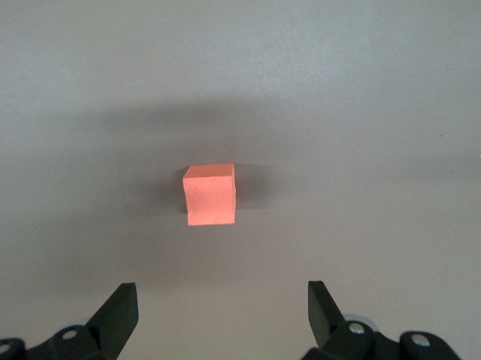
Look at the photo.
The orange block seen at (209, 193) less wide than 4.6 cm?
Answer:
No.
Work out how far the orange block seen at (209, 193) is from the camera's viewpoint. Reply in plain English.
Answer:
Looking through the camera, the orange block seen at (209, 193) is about 36 cm away.
